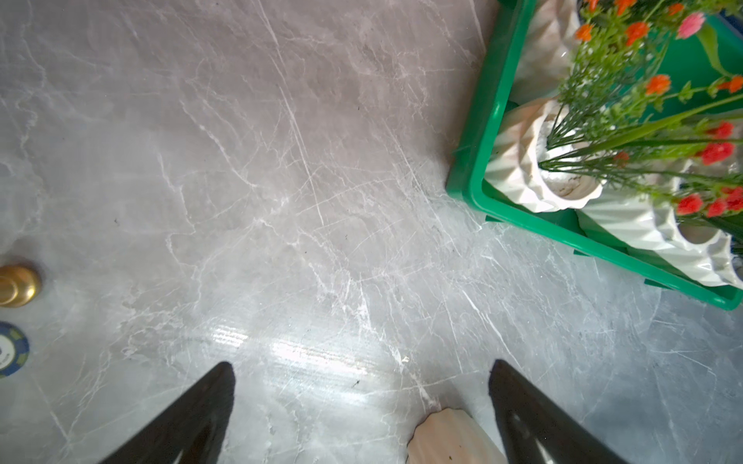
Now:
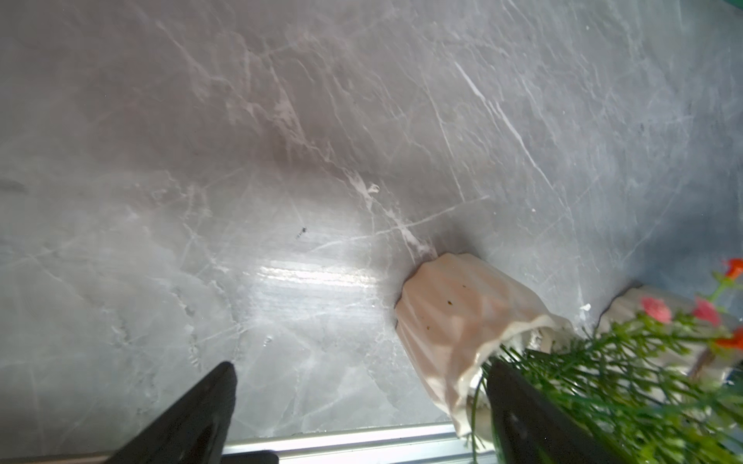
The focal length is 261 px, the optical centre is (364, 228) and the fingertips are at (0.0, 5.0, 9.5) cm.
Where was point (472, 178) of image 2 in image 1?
[468, 358]
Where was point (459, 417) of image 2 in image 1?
out of view
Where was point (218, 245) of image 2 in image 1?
[303, 387]
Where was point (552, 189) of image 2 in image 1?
[521, 369]
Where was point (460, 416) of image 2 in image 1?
out of view
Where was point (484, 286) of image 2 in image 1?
[472, 448]
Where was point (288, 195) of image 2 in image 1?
[353, 359]
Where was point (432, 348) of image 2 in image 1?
out of view
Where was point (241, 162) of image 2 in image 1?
[331, 337]
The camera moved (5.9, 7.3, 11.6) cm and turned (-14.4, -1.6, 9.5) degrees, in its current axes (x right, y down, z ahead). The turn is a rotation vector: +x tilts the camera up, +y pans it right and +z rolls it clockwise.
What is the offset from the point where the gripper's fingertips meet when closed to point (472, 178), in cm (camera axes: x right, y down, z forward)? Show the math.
In image 1: (468, 358)
Lens distortion: small, but non-square pixels can throw off triangulation
Depth ≈ 19.1 cm
Right of the camera ≈ 7.9 cm
Down from the camera ≈ -3.4 cm
From the fingertips = (right, down, depth) - fingertips = (7.9, -3.4, 19.1) - (0.0, 5.0, 9.5) = (7.9, -8.4, 9.6) cm
Would closing now pinch that exact spot? no
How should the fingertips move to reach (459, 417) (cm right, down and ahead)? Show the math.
In image 1: out of view, so can't triangulate
Depth ≈ 13.4 cm
Right of the camera ≈ 4.9 cm
Down from the camera ≈ 9.1 cm
From the fingertips = (right, down, depth) - fingertips = (4.9, 9.1, 13.4) - (0.0, 5.0, 9.5) = (4.9, 4.1, 3.9) cm
Would closing now pinch that exact spot? no
